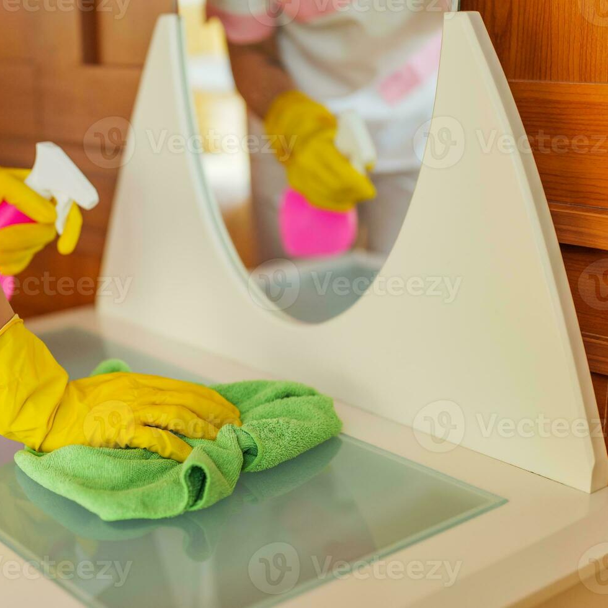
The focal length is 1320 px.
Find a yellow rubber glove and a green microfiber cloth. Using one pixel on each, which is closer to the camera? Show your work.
Yellow rubber glove: at (82, 403), depth: about 113.8 cm
Green microfiber cloth: at (206, 464), depth: about 103.1 cm
Depths: 103.1 < 113.8
Closer to the camera: green microfiber cloth
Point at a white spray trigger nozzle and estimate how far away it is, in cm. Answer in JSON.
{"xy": [60, 182], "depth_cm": 126.0}
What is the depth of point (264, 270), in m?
1.39
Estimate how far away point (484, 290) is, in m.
1.11
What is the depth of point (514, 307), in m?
1.08
